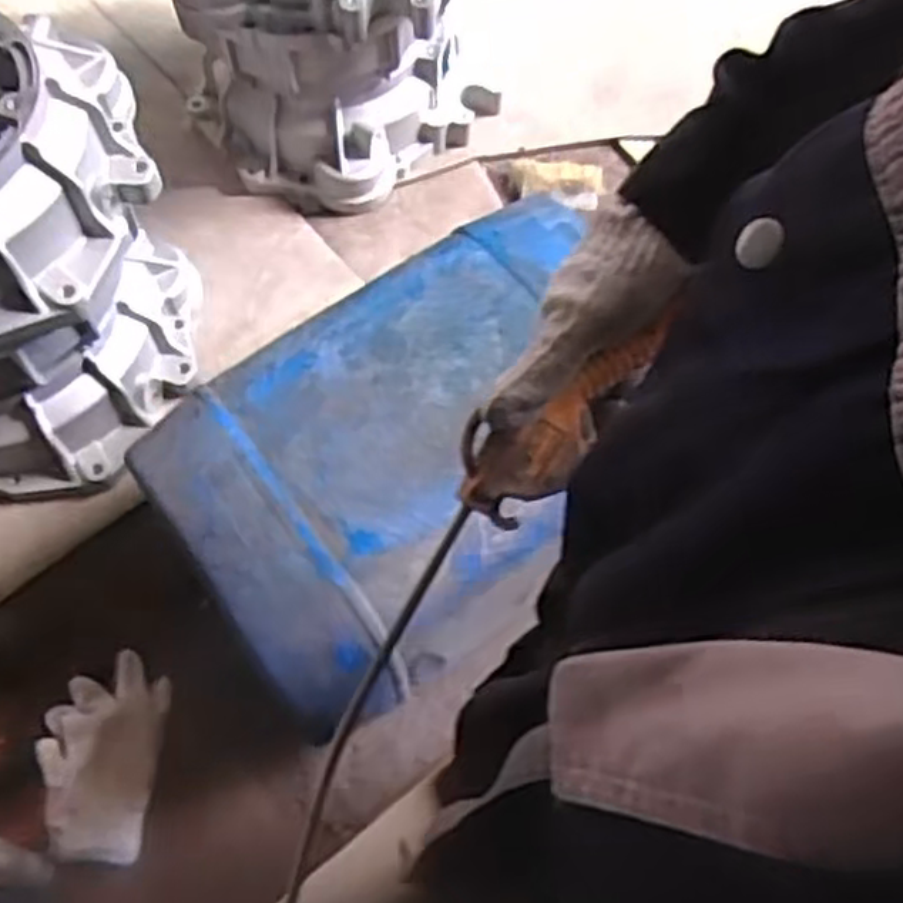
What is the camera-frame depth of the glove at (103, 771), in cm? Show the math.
Edges: (123, 650), (80, 863)
Actual span across the line of sight ≈ 19.0 cm
Apparent span = √((123 − 80)² + (863 − 650)²) = 217 px
Focal length ≈ 990 px
Distance from the camera = focal length × actual span ÷ apparent span = 990 × 19.0 ÷ 217 = 86.7 cm
